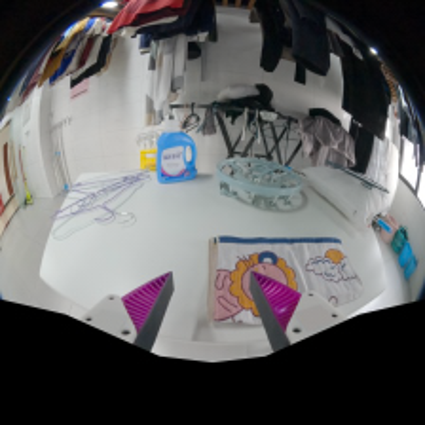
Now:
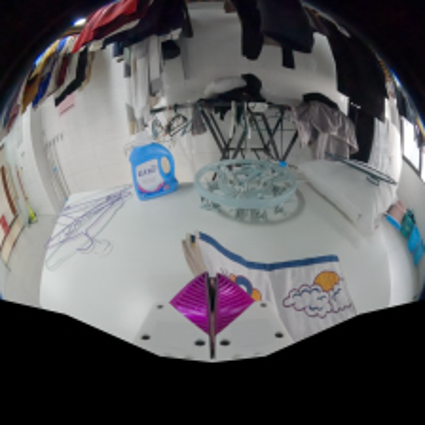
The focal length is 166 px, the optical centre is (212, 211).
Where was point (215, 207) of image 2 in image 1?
[234, 194]
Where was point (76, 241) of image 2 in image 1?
[93, 213]
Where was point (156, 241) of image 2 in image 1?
[183, 216]
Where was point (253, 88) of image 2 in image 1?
[265, 98]
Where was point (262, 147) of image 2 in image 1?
[265, 154]
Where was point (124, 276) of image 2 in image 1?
[152, 244]
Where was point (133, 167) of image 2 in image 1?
[159, 151]
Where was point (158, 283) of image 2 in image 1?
[190, 250]
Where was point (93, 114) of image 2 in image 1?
[105, 103]
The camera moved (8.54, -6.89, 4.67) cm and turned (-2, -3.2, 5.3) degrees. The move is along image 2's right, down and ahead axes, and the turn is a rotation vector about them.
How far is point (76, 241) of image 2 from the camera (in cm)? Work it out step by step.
Same point in image 1: (93, 213)
Lens distortion: too large to triangulate
Estimated depth ≈ 37.7 cm
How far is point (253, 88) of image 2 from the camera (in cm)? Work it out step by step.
Same point in image 1: (265, 98)
Lens distortion: too large to triangulate
Estimated depth ≈ 94.1 cm
